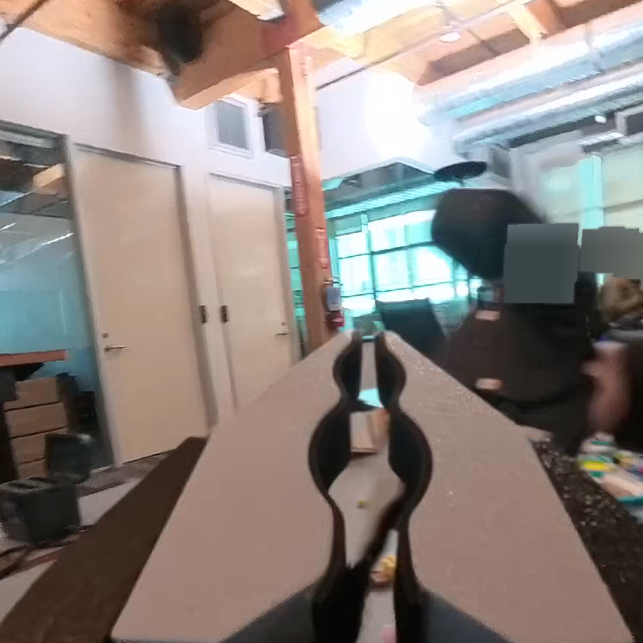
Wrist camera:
Which is farther from the spot the photo was taken from, pixel (149,425) or pixel (285,464)? Answer in a sentence. Of pixel (149,425) and pixel (285,464), the one sitting further away is pixel (149,425).
Along the viewing direction, how far away is pixel (346,37)? Answer in a sentence. Along the camera's viewing axis, pixel (346,37) is 472 centimeters out.
Is pixel (516,345) or pixel (204,389) the nearer one? Answer in a sentence. The nearer to the camera, of pixel (516,345) and pixel (204,389), is pixel (516,345).
Which is closer: pixel (168,240), pixel (284,42)? Answer in a sentence. In this photo, of pixel (168,240) and pixel (284,42), the one closer to the camera is pixel (284,42).
What's the as-the-crow-flies distance from pixel (149,425) to pixel (285,464)? Answer in a sentence. Measured point to point, pixel (149,425) and pixel (285,464) are 471 centimeters apart.
Tell me how far it is between pixel (346,37) and pixel (284,42). Tell me briefly. Straight-line distance, pixel (346,37) to pixel (284,42): 74 centimeters.
